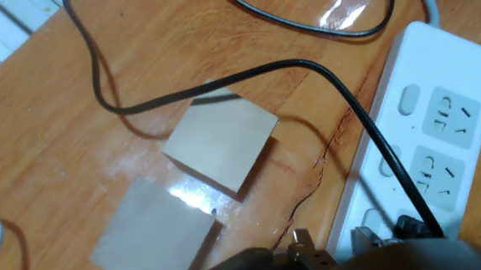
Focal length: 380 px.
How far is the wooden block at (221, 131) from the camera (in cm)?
23.1
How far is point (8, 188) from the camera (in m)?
0.24
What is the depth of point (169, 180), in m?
0.26
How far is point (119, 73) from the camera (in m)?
0.28
